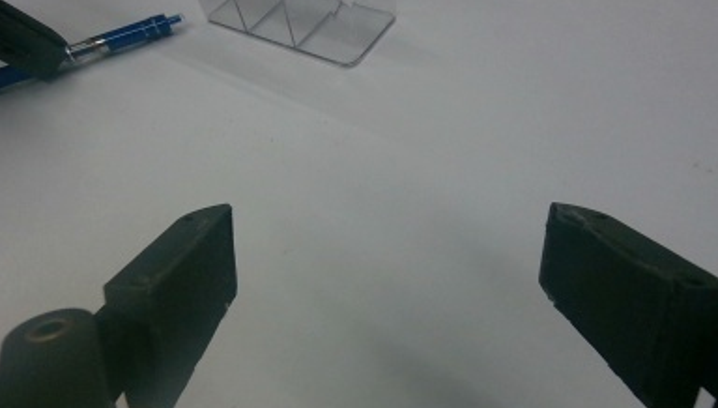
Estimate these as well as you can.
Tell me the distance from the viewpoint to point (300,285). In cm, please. 17.3 cm
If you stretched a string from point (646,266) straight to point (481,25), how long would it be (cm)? 22.5 cm
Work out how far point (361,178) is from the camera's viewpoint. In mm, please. 200 mm
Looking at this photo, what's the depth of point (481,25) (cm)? 25.5 cm
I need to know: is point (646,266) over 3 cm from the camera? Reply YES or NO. YES
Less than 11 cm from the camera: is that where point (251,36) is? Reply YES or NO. NO
